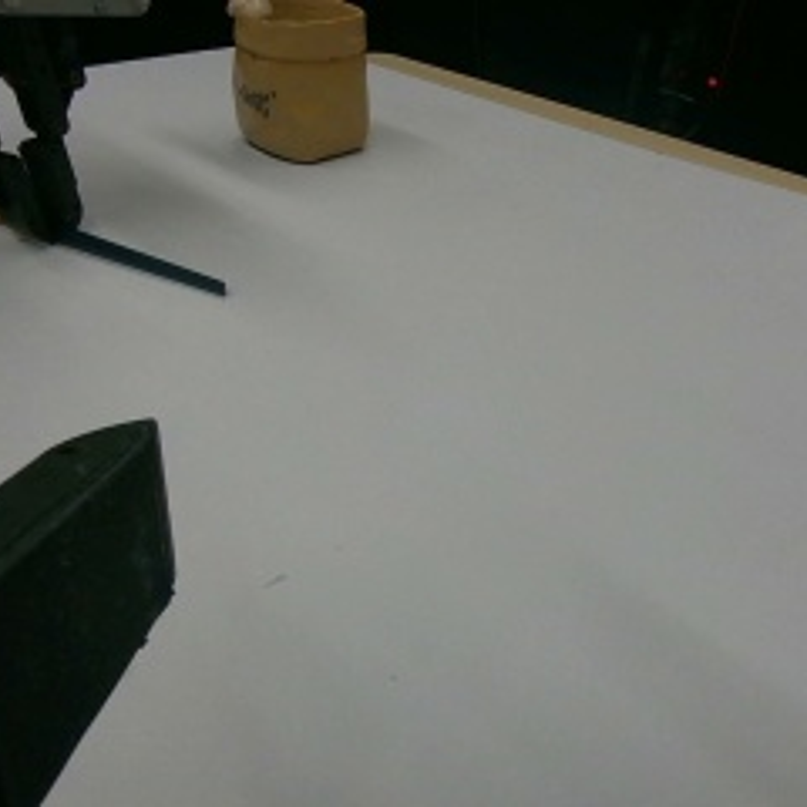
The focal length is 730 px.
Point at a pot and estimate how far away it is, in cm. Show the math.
Pixel: (300, 75)
Endpoints: (233, 82), (364, 82)
Apparent span = 364 − 233 = 131 px
Actual span ≈ 7.5 cm
Depth = focal length × actual span / apparent span = 730 × 7.5 / 131 = 41.8 cm
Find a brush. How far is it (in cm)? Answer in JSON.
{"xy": [149, 267], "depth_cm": 32.1}
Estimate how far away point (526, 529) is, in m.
0.207
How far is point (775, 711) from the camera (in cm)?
16.4
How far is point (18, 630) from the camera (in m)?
0.061
